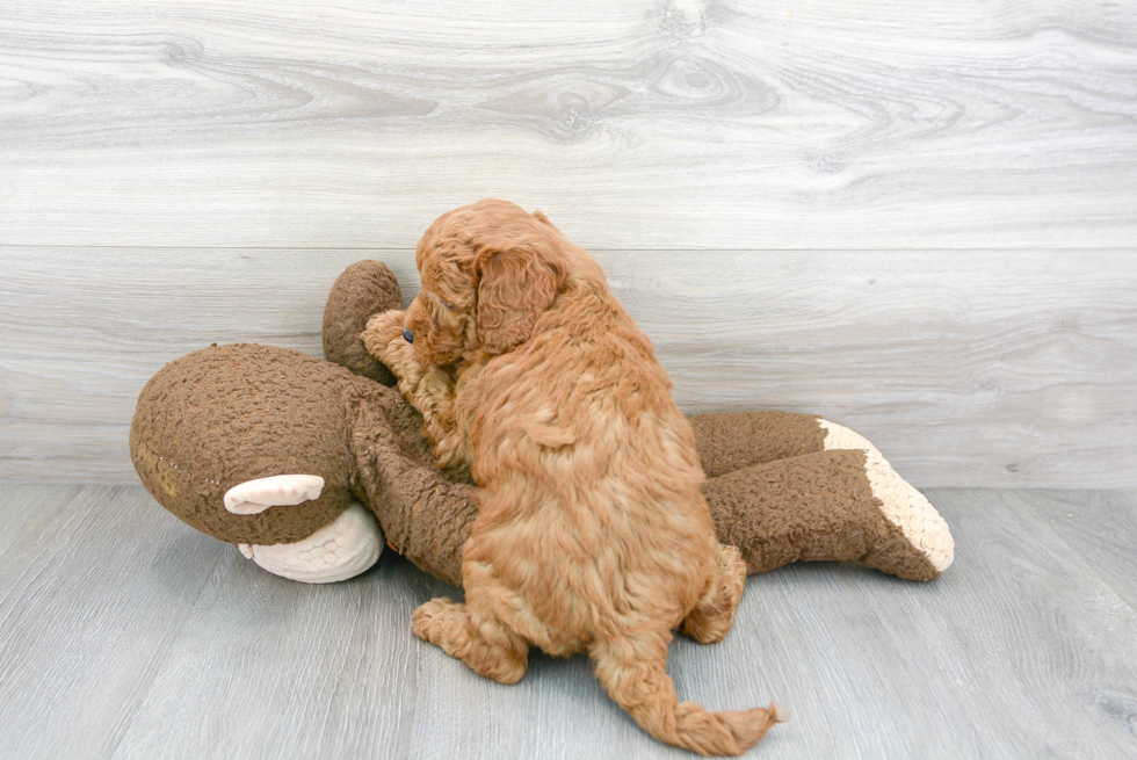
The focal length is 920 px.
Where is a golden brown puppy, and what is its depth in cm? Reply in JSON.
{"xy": [564, 469], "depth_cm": 52.2}
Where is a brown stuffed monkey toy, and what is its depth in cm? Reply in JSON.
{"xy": [385, 482], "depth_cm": 61.2}
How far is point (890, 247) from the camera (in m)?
0.71
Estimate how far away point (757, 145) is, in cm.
67.7
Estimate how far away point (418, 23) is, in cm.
64.6
